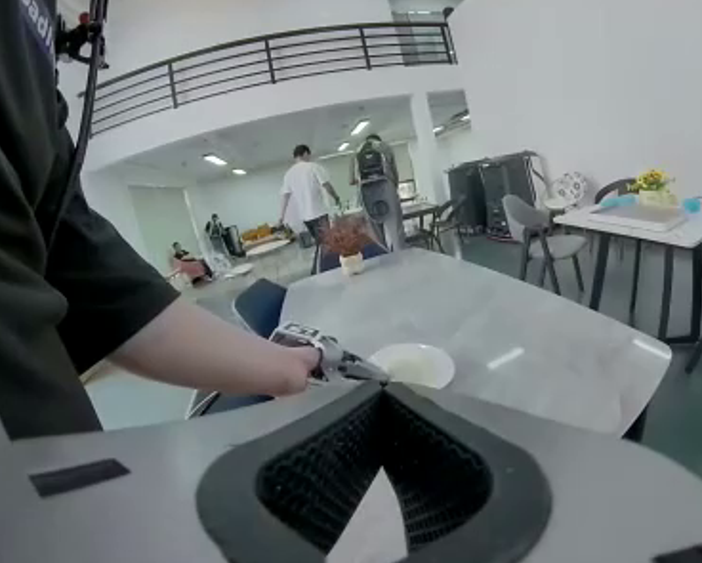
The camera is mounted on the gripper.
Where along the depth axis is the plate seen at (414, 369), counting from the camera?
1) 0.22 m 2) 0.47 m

2) 0.47 m

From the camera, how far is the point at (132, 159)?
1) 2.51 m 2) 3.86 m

2) 3.86 m

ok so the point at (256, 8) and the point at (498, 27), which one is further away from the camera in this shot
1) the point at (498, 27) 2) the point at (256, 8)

2) the point at (256, 8)

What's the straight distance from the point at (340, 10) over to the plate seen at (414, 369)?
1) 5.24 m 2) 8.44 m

1) 5.24 m

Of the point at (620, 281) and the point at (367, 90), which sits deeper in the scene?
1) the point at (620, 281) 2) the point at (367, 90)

2) the point at (367, 90)

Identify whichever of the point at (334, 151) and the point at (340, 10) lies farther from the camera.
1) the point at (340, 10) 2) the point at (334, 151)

2) the point at (334, 151)

